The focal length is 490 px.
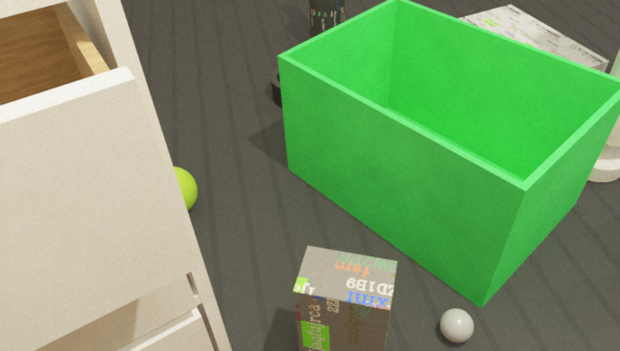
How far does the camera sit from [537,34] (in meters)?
1.028

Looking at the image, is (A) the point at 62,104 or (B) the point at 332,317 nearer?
(A) the point at 62,104

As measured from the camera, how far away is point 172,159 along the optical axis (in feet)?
2.869

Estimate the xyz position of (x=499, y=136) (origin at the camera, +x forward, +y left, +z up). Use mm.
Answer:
(793, -307, 63)

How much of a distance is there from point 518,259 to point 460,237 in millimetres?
114

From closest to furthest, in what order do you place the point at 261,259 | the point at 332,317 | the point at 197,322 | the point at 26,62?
1. the point at 26,62
2. the point at 197,322
3. the point at 332,317
4. the point at 261,259

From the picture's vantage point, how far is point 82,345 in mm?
407

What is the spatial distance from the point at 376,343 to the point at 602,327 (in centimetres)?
30.7

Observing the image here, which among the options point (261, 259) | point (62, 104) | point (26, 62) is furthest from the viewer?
point (261, 259)

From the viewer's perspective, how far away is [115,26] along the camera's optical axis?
28.3cm

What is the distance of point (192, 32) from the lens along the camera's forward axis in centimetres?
121.6

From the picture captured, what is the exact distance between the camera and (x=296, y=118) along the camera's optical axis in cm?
74.0

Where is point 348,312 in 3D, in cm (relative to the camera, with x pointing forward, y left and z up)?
(49.6, -3.9, -13.9)

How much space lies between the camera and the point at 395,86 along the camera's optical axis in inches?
35.96

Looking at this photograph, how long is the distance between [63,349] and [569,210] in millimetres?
701

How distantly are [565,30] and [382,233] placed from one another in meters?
0.778

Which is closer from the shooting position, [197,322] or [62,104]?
[62,104]

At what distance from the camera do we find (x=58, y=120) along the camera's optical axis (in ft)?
0.662

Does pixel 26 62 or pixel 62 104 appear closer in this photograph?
pixel 62 104

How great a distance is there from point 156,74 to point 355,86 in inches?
18.98

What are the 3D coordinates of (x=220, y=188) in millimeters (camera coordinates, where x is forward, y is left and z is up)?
(818, 149, -21)

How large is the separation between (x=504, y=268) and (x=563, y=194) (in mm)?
132

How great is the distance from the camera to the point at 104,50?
329 mm
